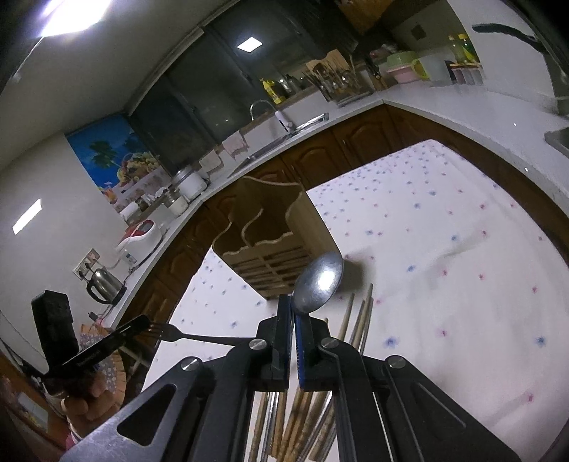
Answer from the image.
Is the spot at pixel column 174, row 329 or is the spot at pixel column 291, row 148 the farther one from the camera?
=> the spot at pixel column 291, row 148
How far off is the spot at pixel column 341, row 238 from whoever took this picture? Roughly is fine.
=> approximately 380 millimetres
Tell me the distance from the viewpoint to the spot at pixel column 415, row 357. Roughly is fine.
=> approximately 171 millimetres
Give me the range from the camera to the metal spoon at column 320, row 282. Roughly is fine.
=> approximately 105 millimetres
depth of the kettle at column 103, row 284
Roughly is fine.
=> approximately 880 millimetres
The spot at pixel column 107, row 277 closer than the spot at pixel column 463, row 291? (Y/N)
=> N
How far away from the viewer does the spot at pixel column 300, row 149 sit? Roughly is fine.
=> approximately 1231 millimetres
